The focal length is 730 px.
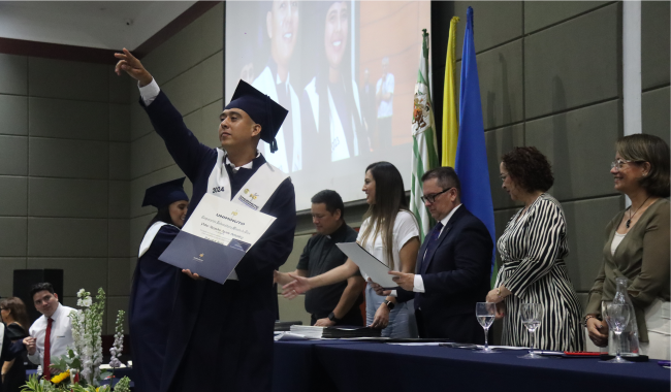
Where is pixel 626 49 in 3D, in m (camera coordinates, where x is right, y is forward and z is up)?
(1.32, 3.31, 0.67)

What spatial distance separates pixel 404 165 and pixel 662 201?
7.28 feet

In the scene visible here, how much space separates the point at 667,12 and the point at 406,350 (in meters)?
1.92

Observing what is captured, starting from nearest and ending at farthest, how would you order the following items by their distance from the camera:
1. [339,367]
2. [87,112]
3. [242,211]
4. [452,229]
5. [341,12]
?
[242,211], [339,367], [452,229], [341,12], [87,112]

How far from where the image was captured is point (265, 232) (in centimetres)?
219

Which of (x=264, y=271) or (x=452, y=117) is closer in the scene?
(x=264, y=271)

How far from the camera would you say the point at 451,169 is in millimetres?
3113

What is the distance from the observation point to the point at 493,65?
4.05 m

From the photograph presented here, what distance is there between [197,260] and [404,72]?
2.74 m

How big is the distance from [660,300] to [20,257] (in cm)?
793

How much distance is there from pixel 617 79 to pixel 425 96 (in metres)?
1.07

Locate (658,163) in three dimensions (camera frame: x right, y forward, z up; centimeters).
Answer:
(108, 244, 11)

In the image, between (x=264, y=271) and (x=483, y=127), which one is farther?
(x=483, y=127)

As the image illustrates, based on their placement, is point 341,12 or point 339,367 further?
point 341,12

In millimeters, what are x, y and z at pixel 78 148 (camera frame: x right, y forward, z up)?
(-3212, 9102, 601)

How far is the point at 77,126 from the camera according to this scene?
9117 millimetres

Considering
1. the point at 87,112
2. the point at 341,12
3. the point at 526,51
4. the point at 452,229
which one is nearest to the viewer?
the point at 452,229

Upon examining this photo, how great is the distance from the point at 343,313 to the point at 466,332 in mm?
983

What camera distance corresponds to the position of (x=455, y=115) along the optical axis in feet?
12.9

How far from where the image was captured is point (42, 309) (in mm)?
5551

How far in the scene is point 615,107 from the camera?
333 centimetres

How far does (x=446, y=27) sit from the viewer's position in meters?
4.36

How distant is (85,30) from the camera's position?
30.0 ft
